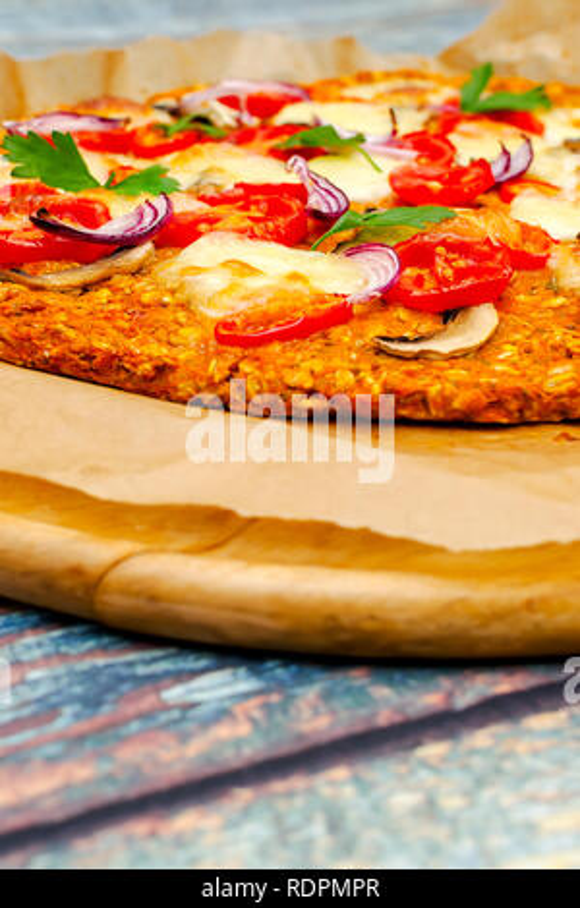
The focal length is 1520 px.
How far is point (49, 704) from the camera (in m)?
0.333
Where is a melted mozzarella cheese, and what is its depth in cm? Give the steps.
Location: (254, 273)
Edges: (157, 271), (364, 275)
Apparent size = sqrt((364 - 157)**2 + (275 - 271)**2) = 207 px
Actual size ~ 6.0 cm
Distance from the camera = focal length * actual size / apparent size = 1520 * 6.0 / 207 = 44.1 cm
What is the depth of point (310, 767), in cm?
32.1
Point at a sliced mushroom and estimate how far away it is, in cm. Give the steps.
Location: (449, 337)
Edges: (385, 352), (497, 319)
Apparent size = sqrt((497 - 385)**2 + (352 - 319)**2) = 117 px
Actual size ~ 3.2 cm
Distance from the camera = focal length * actual size / apparent size = 1520 * 3.2 / 117 = 41.6 cm
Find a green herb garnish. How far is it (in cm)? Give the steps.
Location: (389, 219)
Edges: (314, 244), (453, 211)
Apparent size = sqrt((453 - 314)**2 + (244 - 211)**2) = 143 px
Actual size ~ 4.2 cm
Distance from the camera = focal length * actual size / apparent size = 1520 * 4.2 / 143 = 44.6 cm
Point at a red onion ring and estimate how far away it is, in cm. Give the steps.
Location: (115, 227)
Edges: (35, 225), (171, 215)
Apparent size = sqrt((171 - 35)**2 + (225 - 215)**2) = 136 px
Actual size ~ 4.1 cm
Distance from the camera = focal length * actual size / apparent size = 1520 * 4.1 / 136 = 45.8 cm
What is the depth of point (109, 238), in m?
0.456
